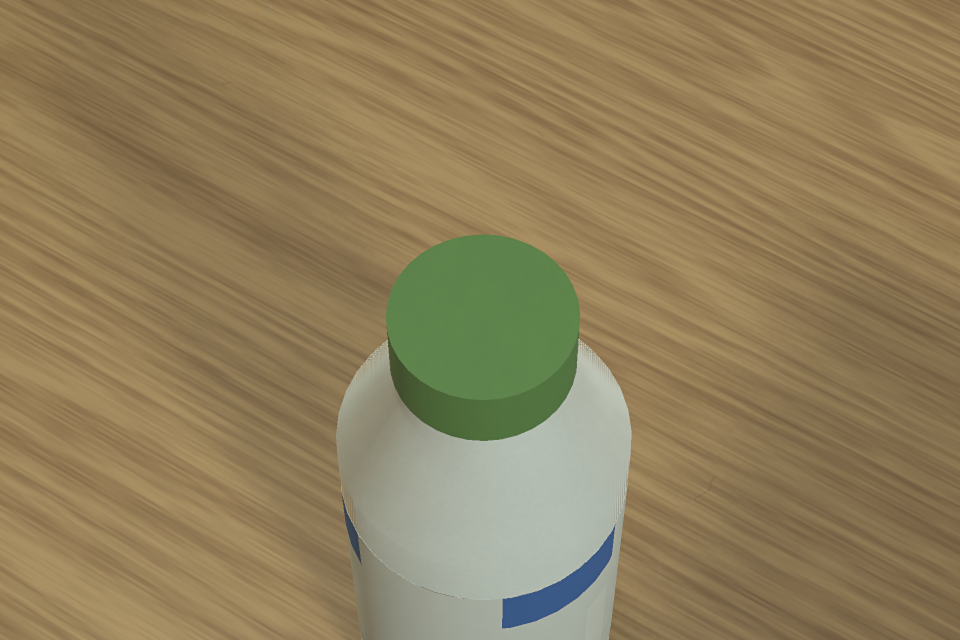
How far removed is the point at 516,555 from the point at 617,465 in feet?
0.076

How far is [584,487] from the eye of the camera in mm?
349

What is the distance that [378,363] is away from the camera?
0.354 metres

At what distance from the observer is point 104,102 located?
1.669 ft

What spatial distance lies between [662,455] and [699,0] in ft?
0.415

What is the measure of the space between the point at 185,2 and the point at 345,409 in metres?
0.193

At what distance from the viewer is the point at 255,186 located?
1.626ft

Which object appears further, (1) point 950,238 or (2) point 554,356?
(1) point 950,238

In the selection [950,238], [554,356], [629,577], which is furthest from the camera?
[950,238]

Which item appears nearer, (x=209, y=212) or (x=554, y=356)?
(x=554, y=356)

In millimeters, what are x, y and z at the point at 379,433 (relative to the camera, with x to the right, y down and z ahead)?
(-16, 18, 348)

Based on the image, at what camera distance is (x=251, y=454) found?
459mm

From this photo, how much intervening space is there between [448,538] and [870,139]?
198 millimetres

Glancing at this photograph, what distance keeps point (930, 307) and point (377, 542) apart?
172 mm

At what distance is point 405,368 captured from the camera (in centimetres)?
32.6

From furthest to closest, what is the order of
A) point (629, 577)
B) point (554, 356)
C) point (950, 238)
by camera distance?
1. point (950, 238)
2. point (629, 577)
3. point (554, 356)

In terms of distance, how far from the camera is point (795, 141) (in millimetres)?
502

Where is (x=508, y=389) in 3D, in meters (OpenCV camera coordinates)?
(0.004, 0.010, 0.323)

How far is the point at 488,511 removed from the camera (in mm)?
344

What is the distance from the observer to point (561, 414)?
0.341 m

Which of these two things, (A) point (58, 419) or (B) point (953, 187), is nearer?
(A) point (58, 419)

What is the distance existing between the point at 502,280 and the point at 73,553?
15.4cm

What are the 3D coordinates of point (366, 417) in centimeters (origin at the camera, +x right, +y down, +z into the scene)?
(-1.9, 1.6, 35.2)
